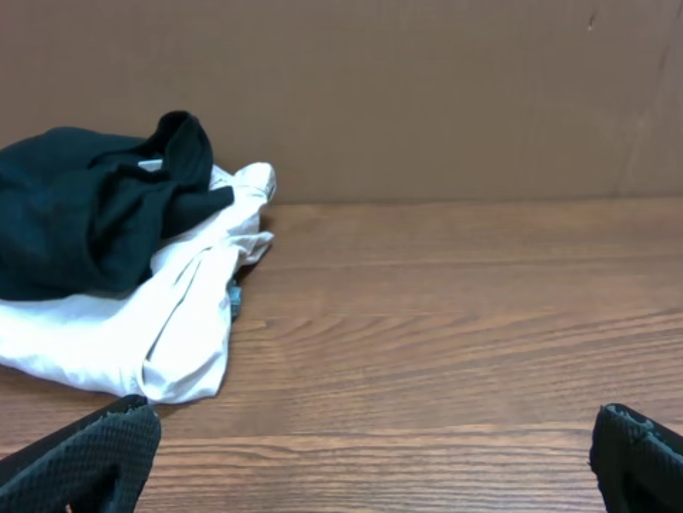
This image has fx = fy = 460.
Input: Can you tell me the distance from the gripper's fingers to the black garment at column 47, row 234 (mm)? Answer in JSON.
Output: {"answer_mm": 306}
